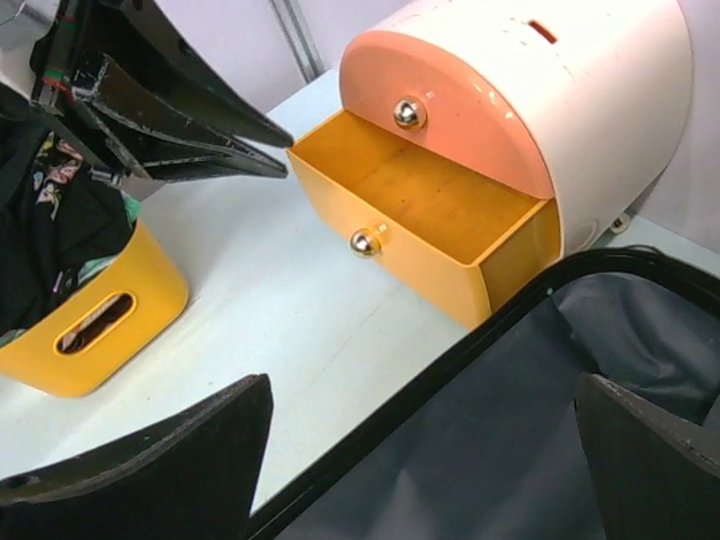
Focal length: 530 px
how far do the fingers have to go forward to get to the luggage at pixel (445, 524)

1.9 inches

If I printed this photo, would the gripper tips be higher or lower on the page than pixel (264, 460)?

higher

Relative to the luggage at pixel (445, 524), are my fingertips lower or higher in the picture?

higher

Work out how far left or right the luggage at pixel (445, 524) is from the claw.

0.6 inches right

